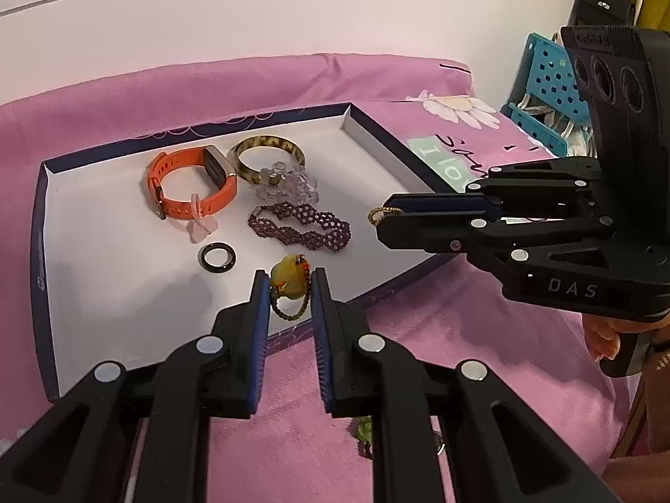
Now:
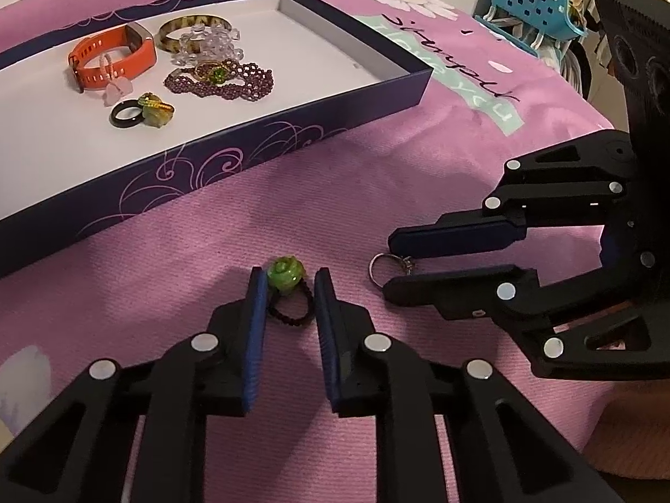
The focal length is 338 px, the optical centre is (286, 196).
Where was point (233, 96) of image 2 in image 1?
[315, 246]
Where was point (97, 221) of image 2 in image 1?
hidden
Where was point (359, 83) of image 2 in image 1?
hidden
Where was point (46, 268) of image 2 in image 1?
hidden
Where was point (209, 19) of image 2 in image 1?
[281, 142]
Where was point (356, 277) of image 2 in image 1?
hidden
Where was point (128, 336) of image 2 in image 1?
[239, 466]
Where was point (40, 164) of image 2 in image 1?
[133, 298]
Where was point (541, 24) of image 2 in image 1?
[572, 113]
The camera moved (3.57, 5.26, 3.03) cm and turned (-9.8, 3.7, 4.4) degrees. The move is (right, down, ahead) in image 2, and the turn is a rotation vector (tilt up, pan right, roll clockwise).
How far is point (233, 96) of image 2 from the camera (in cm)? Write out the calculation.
Match in image 1: (315, 246)
Lens distortion: small
With the camera's turn undone = (315, 246) rotated by (9.8, -3.7, -4.4) degrees = (294, 186)
Shift in y = 186 − 96 = 90 px
Pixels from centre = 186 − 196 = -10 px
Depth = (focal length × move down − pixels from centre × move ahead) / shift = (338 × 5.26 − (-10) × 3.03) / 90 = (1777.88 − (-30.3)) / 90 = 1808.18 / 90 = 20.1 cm
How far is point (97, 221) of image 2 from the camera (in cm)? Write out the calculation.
Match in image 1: hidden, so can't triangulate
Estimated depth ≈ 12.2 cm
